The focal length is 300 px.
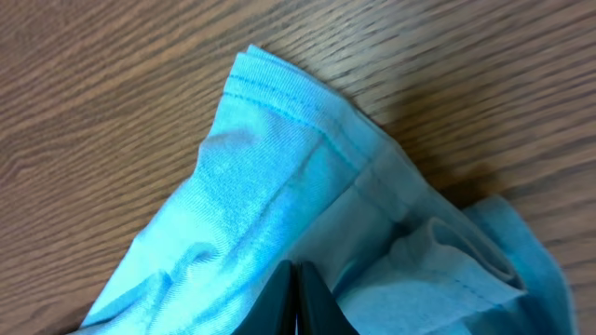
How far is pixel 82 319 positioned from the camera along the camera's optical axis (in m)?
0.190

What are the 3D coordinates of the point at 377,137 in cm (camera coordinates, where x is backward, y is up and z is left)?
(-11.6, 1.1, -3.2)

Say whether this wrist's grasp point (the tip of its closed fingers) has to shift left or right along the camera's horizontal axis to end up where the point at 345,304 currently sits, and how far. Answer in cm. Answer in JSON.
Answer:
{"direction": "right", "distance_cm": 1.9}

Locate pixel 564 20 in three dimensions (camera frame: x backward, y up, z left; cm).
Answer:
(-9.5, 4.6, -8.6)

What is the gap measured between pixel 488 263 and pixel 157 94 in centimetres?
15.1

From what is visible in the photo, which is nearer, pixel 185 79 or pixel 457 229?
pixel 457 229

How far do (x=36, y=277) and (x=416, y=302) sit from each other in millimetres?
228

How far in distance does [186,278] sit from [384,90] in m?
0.125

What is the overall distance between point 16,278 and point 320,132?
228 mm

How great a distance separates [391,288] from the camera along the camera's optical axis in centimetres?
10.8

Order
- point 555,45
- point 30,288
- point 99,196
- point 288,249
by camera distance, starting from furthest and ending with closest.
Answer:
point 30,288 > point 99,196 > point 288,249 > point 555,45

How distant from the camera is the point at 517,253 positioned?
104mm

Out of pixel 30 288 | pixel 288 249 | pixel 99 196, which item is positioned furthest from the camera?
pixel 30 288

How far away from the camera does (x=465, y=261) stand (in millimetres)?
99

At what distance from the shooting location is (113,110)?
0.490 feet

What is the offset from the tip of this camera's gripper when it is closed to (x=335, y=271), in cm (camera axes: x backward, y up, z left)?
(-2.6, -0.7, -1.6)

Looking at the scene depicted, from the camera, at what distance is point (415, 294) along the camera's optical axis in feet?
0.345

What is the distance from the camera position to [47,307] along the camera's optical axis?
0.645 ft

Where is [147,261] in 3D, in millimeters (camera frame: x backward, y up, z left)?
(-156, -50, 77)

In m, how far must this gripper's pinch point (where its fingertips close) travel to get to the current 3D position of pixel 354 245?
0.035

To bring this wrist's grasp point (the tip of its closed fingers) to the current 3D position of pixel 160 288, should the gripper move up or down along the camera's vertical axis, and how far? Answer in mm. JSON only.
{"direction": "down", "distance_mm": 29}

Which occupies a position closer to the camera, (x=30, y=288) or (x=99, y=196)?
(x=99, y=196)

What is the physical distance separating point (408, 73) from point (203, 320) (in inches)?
5.87

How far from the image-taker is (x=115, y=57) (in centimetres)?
14.3

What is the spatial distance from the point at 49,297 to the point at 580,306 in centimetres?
27.9

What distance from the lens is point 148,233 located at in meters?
0.153
